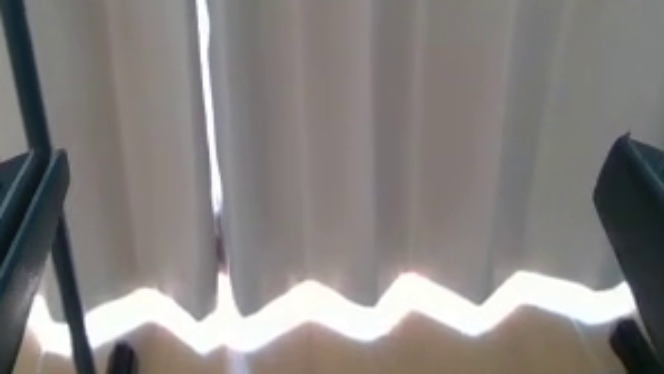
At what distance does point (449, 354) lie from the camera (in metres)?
1.092

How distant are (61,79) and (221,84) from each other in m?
0.209

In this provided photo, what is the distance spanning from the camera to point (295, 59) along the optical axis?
961 millimetres

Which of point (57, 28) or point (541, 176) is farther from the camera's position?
point (541, 176)

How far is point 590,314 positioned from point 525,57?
1.446ft

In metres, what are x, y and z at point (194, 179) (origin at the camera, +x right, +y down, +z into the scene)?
(-0.194, -0.011, 1.009)

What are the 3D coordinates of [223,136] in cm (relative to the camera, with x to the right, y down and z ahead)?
(-14.9, -6.8, 98.4)

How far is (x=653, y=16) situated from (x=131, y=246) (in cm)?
78.4

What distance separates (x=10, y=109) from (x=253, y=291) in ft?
1.433

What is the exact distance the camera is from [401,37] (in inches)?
37.36

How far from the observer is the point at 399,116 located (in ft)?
3.298

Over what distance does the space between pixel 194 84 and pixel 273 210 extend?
224 mm

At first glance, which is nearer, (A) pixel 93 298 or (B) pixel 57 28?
(B) pixel 57 28

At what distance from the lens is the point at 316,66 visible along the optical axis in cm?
96.7

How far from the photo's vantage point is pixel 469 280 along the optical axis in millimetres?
1143

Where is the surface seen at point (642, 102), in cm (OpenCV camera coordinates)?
(41.1, -11.3, 101.6)

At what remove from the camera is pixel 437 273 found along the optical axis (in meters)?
1.155

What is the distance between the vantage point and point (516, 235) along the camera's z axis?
112.7cm

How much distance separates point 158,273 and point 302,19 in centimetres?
45.6

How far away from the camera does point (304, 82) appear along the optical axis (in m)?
0.979
